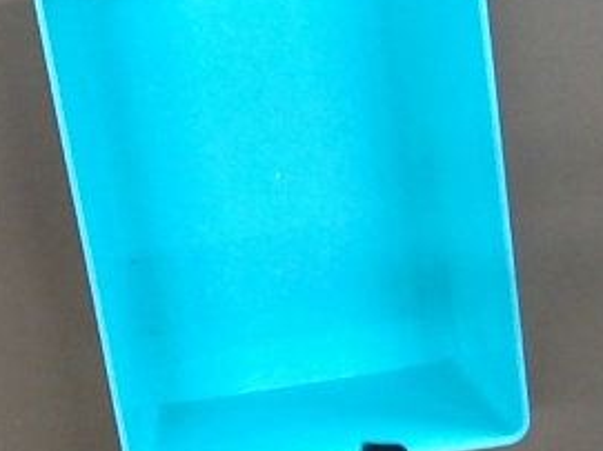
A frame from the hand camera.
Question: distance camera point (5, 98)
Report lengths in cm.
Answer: Around 54.7 centimeters.

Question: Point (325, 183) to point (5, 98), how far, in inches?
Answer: Just about 8.7 inches.

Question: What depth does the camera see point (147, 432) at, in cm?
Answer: I'd say 55.8 centimeters.

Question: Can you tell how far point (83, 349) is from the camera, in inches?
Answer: The depth is 23.4 inches.

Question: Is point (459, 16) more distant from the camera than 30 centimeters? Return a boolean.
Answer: true

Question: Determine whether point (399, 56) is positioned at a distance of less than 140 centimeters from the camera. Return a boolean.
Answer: true

